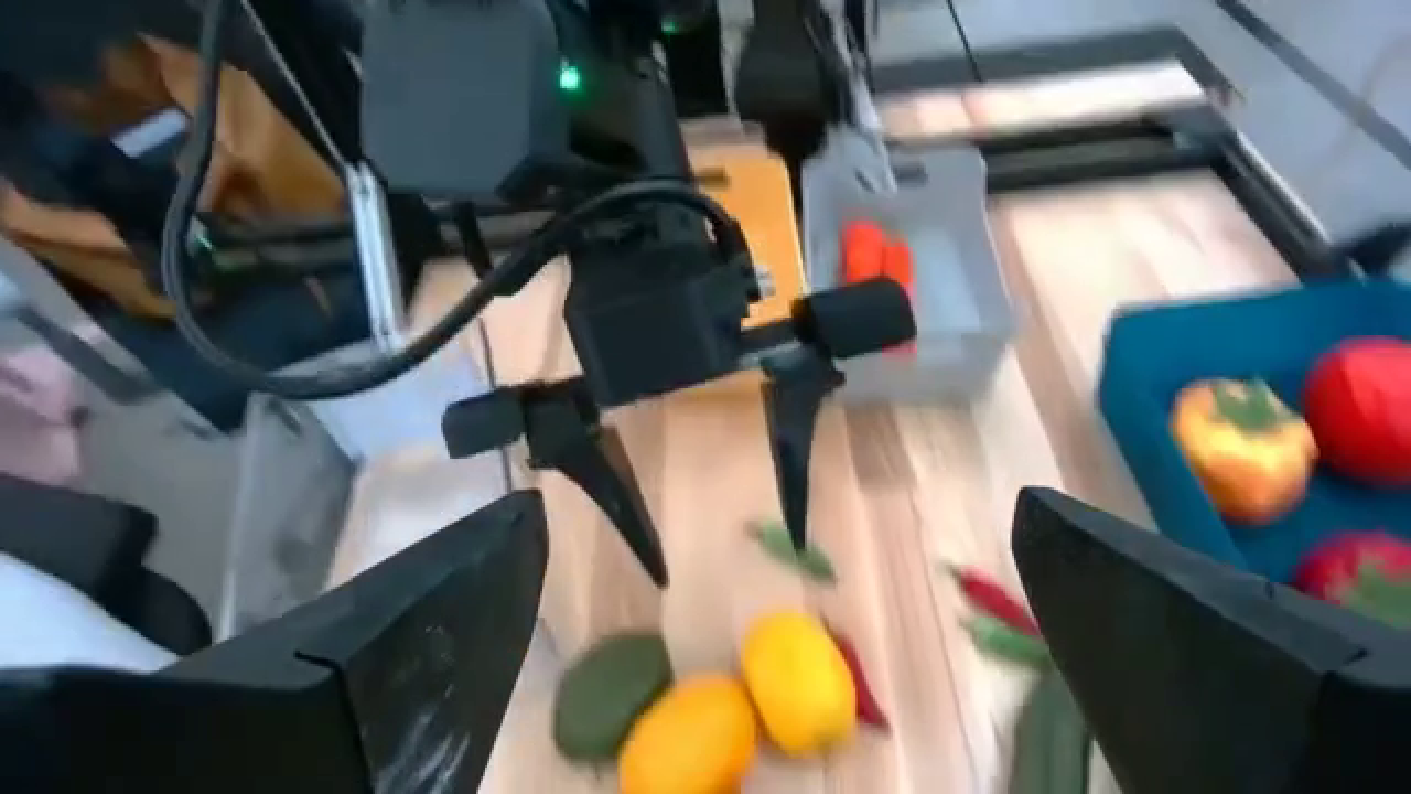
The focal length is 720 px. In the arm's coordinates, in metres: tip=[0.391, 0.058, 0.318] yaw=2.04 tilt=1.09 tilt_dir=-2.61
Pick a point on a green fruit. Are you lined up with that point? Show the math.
Green fruit: pixel (614, 682)
Where the gripper would land, going straight down: below the image
Gap right in the image: about -0.101 m
Gap up in the image: about 0.082 m
Image right, in the arm's axes = (cos(yaw), sin(yaw)) = (cos(2.04), sin(2.04)) = (-0.452, 0.892)
Image up, in the arm's axes = (-sin(yaw), cos(yaw)) = (-0.892, -0.452)
Move = gap right * image right + gap up * image up = -0.101 * (-0.452, 0.892) + 0.082 * (-0.892, -0.452) = (-0.027, -0.127) m
Target = tip + move = (0.391, 0.058) + (-0.027, -0.127) = (0.364, -0.069) m
Length of the move = sqrt((-0.027)^2 + (-0.127)^2) = 0.130 m
Lined up (within 0.02 m)? 0.130 >= 0.02, so no
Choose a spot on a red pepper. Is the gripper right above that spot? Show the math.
Red pepper: pixel (986, 596)
Where the gripper would land, going straight down: below the image
Gap right in the image: about 0.108 m
Gap up in the image: about 0.134 m
Image right, in the arm's axes = (cos(yaw), sin(yaw)) = (cos(2.04), sin(2.04)) = (-0.452, 0.892)
Image up, in the arm's axes = (-sin(yaw), cos(yaw)) = (-0.892, -0.452)
Move = gap right * image right + gap up * image up = 0.108 * (-0.452, 0.892) + 0.134 * (-0.892, -0.452) = (-0.168, 0.036) m
Target = tip + move = (0.391, 0.058) + (-0.168, 0.036) = (0.223, 0.094) m
Length of the move = sqrt((-0.168)^2 + 0.036^2) = 0.172 m
Lined up (within 0.02 m)? 0.172 >= 0.02, so no
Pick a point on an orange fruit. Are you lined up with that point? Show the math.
Orange fruit: pixel (688, 750)
Where the gripper would land, going straight down: below the image
Gap right in the image: about -0.059 m
Gap up in the image: about 0.045 m
Image right, in the arm's axes = (cos(yaw), sin(yaw)) = (cos(2.04), sin(2.04)) = (-0.452, 0.892)
Image up, in the arm's axes = (-sin(yaw), cos(yaw)) = (-0.892, -0.452)
Move = gap right * image right + gap up * image up = -0.059 * (-0.452, 0.892) + 0.045 * (-0.892, -0.452) = (-0.013, -0.073) m
Target = tip + move = (0.391, 0.058) + (-0.013, -0.073) = (0.378, -0.015) m
Length of the move = sqrt((-0.013)^2 + (-0.073)^2) = 0.074 m
Lined up (within 0.02 m)? 0.074 >= 0.02, so no
